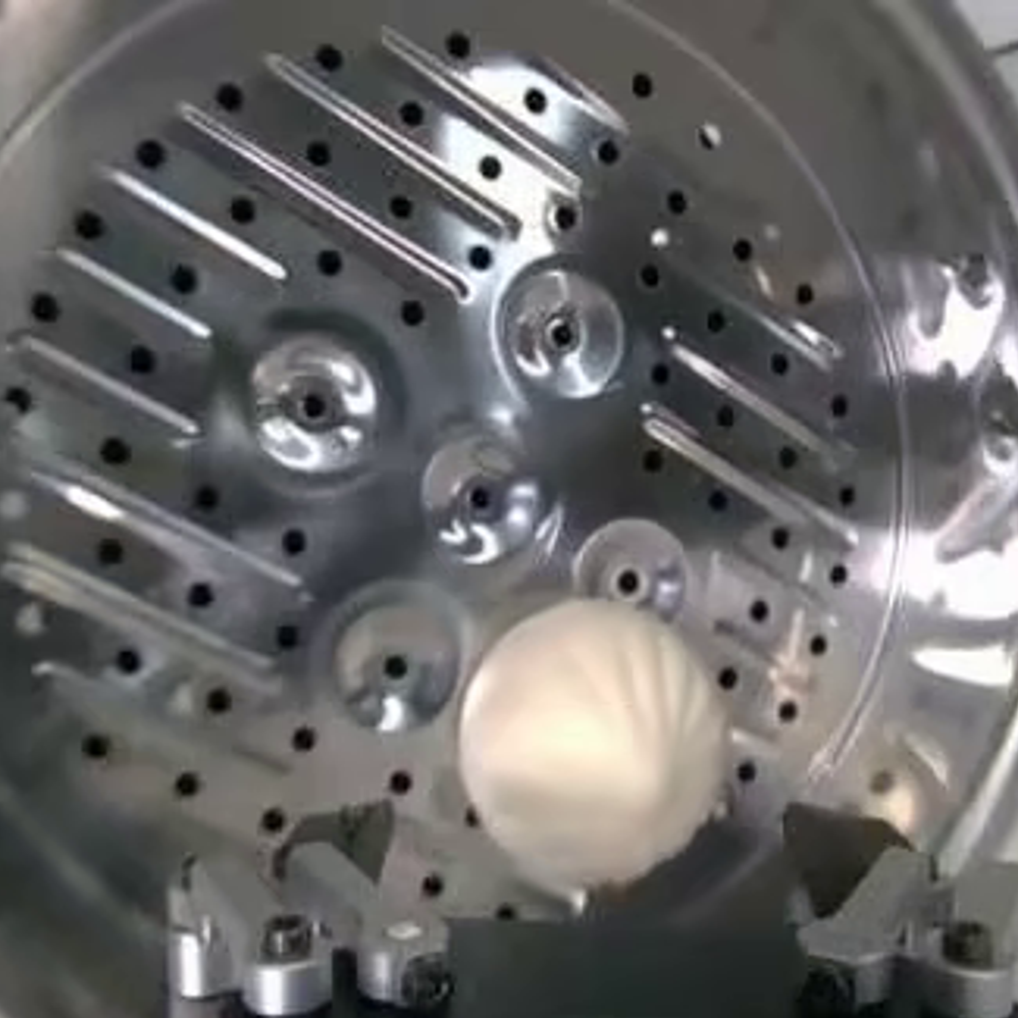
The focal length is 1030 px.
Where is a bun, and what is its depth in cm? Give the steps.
Pixel: (596, 866)
Endpoints: (517, 628), (665, 860)
Apparent span = √((665 − 517)² + (860 − 628)²) = 275 px
Real span ≈ 7.0 cm
Depth = focal length × real span / apparent span = 1030 × 7.0 / 275 = 26.2 cm
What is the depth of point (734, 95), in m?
0.300
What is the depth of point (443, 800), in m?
0.287
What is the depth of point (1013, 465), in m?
0.286
